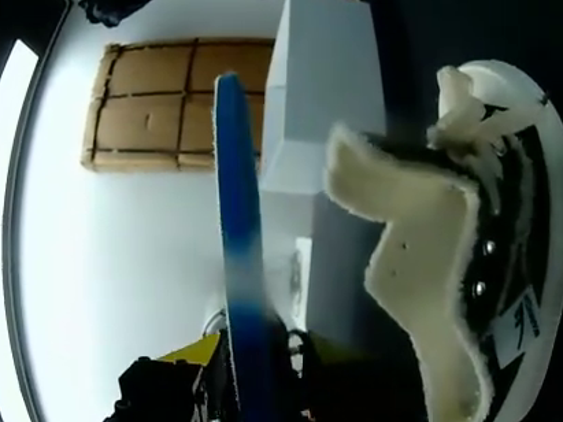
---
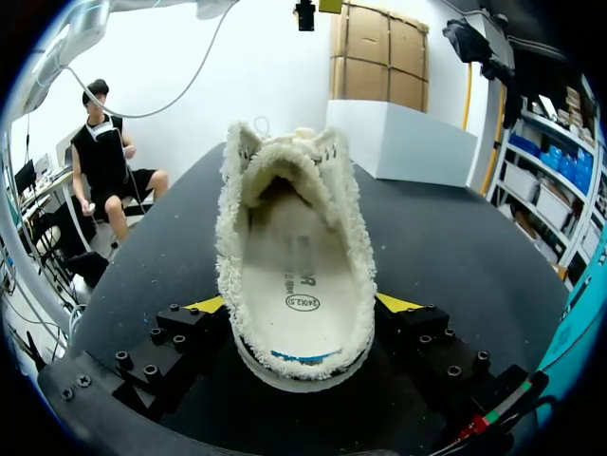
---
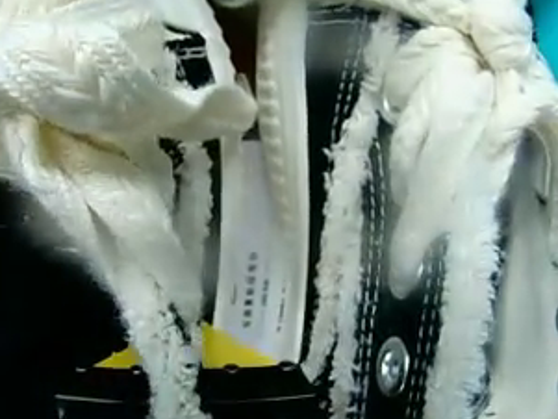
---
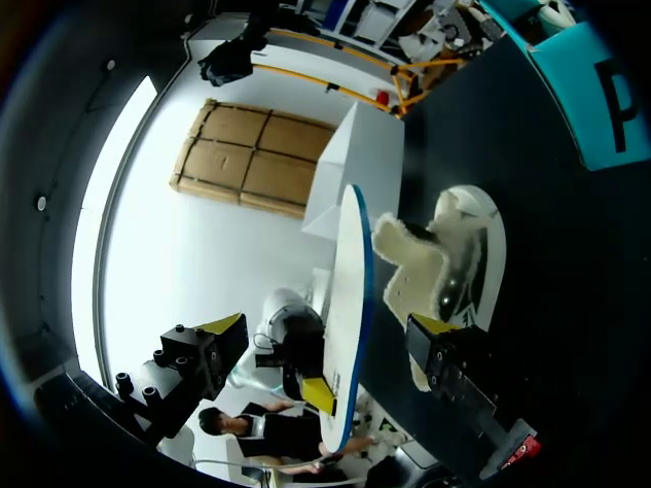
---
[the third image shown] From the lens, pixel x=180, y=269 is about 0.2 feet away.
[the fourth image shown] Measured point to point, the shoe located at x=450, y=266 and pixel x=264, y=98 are 6.5 feet apart.
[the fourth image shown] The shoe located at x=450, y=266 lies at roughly 0.6 feet from the camera.
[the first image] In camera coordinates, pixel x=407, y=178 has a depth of 0.5 feet.
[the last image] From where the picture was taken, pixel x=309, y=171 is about 4.9 feet away.
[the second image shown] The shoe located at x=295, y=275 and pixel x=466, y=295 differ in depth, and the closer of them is the shoe located at x=295, y=275.
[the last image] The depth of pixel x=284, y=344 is 0.8 feet.
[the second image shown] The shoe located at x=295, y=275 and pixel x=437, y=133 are 1.3 feet apart.
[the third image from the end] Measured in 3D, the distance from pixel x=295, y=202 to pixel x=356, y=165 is 1.0 feet.
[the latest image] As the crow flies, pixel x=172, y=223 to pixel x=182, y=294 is 1.8 feet.
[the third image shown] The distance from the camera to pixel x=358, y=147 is 0.3 feet.
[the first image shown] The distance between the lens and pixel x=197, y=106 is 4.6 feet.
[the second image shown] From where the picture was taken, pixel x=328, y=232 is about 0.4 feet away.
